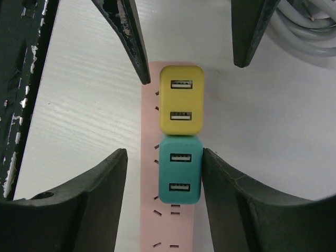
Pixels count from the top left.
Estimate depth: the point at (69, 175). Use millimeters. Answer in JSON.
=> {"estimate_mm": 213}
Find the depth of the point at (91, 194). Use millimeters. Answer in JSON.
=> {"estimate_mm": 79}
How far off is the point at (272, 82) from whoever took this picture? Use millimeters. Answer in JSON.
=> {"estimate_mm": 196}
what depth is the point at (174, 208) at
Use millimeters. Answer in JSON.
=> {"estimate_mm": 182}
